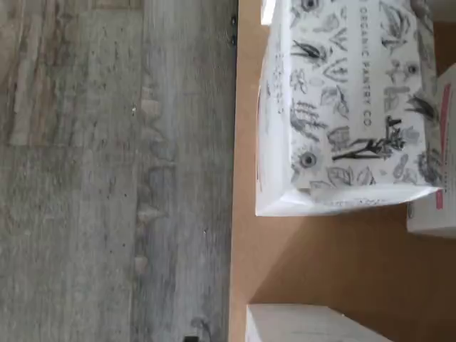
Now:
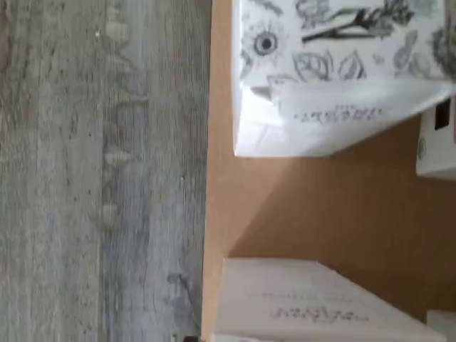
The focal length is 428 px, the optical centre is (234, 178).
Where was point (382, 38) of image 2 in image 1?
[385, 158]
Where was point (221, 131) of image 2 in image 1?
[244, 195]
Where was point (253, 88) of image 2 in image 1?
[300, 189]
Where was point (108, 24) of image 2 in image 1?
[143, 101]
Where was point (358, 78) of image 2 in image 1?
[370, 184]
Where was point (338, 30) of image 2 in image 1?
[355, 153]
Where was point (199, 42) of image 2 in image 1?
[219, 116]
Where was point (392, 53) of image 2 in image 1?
[392, 168]
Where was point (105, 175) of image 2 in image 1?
[138, 230]
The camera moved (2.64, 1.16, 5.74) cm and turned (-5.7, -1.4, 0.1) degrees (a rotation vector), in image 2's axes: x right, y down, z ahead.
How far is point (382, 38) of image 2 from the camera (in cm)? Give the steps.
Same point in image 1: (385, 158)
Lens distortion: small
Corrected for the turn = (385, 158) rotated by (5.7, 1.4, -0.1) degrees = (398, 114)
Disparity in y = 114 - 38 = 76 px
Pixels from centre = 114 - 178 = -64 px
Depth = (focal length * move down - pixels from centre * move ahead) / disparity = (428 * 1.16 - (-64) * 5.74) / 76 = (496.48 - (-367.36)) / 76 = 863.84 / 76 = 11.4 cm
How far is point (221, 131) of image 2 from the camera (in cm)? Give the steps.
Same point in image 1: (244, 195)
Lens distortion: small
Corrected for the turn = (244, 195) rotated by (5.7, 1.4, -0.1) degrees = (254, 152)
Disparity in x = 254 - 221 = 33 px
Pixels from centre = 254 - 234 = 20 px
Depth = (focal length * move right - pixels from centre * move ahead) / disparity = (428 * 2.64 - 20 * 5.74) / 33 = (1129.92 - 114.8) / 33 = 1015.12 / 33 = 30.8 cm
